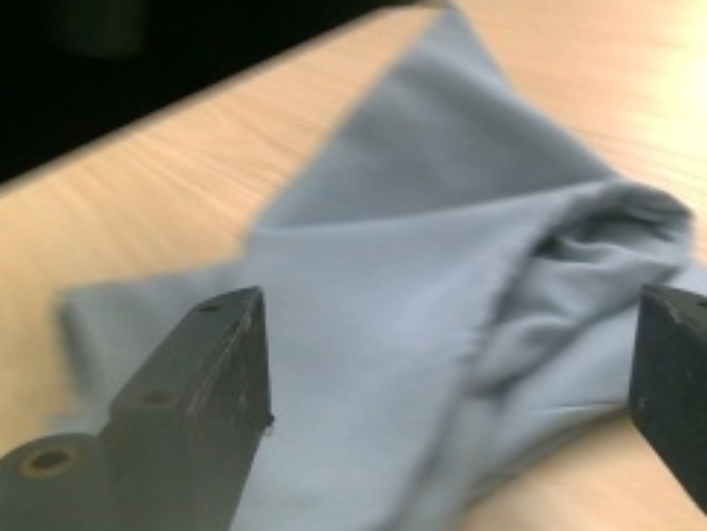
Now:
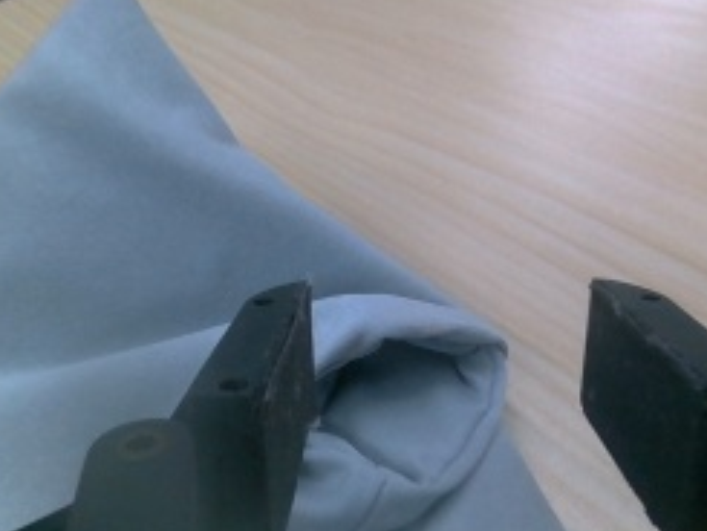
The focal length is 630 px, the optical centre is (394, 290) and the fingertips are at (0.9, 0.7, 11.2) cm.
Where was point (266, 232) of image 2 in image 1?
[539, 148]
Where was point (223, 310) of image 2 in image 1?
[506, 194]
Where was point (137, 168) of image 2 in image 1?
[472, 106]
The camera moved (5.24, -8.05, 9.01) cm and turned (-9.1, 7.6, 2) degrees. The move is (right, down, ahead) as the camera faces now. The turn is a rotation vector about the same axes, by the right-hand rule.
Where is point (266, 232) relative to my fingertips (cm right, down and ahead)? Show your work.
Same point in image 1: (539, 148)
Lens distortion: small
Without the rotation = (539, 148) rotated by (9.1, -7.6, -2) degrees = (451, 38)
Shift in y = 38 − 232 = -194 px
Pixels from centre = 38 − 290 = -252 px
Depth = (focal length × move down − pixels from centre × move ahead) / shift = (630 × (-8.05) − (-252) × 9.01) / (-194) = (-5071.5 − (-2270.52)) / (-194) = -2800.98 / (-194) = 14.4 cm
Right of the camera = (x − centre x) × depth / focal length = (266 − 394) × 14.4 / 630 = -2.9 cm
Down from the camera = (y − centre y) × depth / focal length = (232 − 290) × 14.4 / 630 = -1.3 cm
From the fingertips = (right, down, depth) − fingertips = (-2.9, -1.3, 14.4) − (0.9, 0.7, 11.2) = (-3.8, -2.0, 3.2) cm
If I closed now, would that point be between the fingertips? no
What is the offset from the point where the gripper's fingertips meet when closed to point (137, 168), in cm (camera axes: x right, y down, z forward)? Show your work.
Same point in image 1: (472, 106)
Lens distortion: small
Without the rotation = (472, 106) rotated by (9.1, -7.6, -2) degrees = (381, -9)
Shift in x = 381 − 137 = 244 px
Pixels from centre = 381 − 394 = -13 px
Depth = (focal length × move right − pixels from centre × move ahead) / shift = (630 × 5.24 − (-13) × 9.01) / 244 = (3301.2 − (-117.13)) / 244 = 3418.33 / 244 = 14.0 cm
Right of the camera = (x − centre x) × depth / focal length = (137 − 394) × 14.0 / 630 = -5.7 cm
Down from the camera = (y − centre y) × depth / focal length = (168 − 290) × 14.0 / 630 = -2.7 cm
From the fingertips = (right, down, depth) − fingertips = (-5.7, -2.7, 14.0) − (0.9, 0.7, 11.2) = (-6.6, -3.4, 2.8) cm
If I closed now, would that point be between the fingertips? no
